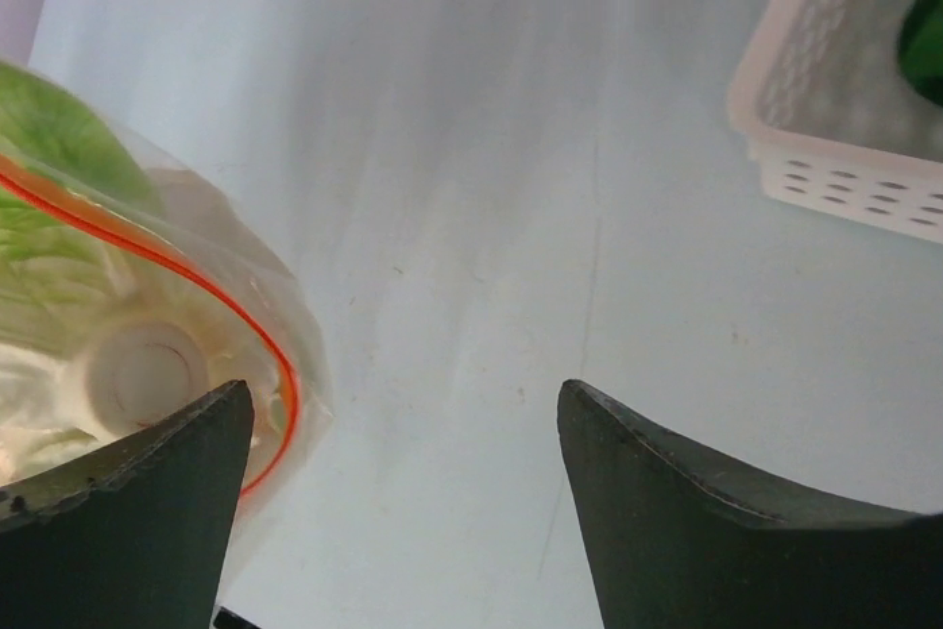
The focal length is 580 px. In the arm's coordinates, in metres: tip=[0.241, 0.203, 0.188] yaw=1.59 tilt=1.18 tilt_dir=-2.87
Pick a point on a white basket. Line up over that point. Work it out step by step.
White basket: at (845, 128)
Where the gripper would land: (587, 425)
Error right in the image: about 0.123 m
Error up in the image: about 0.126 m
Image right, in the arm's axes = (cos(yaw), sin(yaw)) = (cos(1.59), sin(1.59)) = (-0.019, 1.000)
Image up, in the arm's axes = (-sin(yaw), cos(yaw)) = (-1.000, -0.019)
Move = error right * image right + error up * image up = 0.123 * (-0.019, 1.000) + 0.126 * (-1.000, -0.019) = (-0.128, 0.121) m
Goal = tip + move = (0.241, 0.203) + (-0.128, 0.121) = (0.113, 0.324) m
Distance to move = sqrt((-0.128)^2 + 0.121^2) = 0.176 m
Already lined up (within 0.02 m)? 0.176 >= 0.02, so no
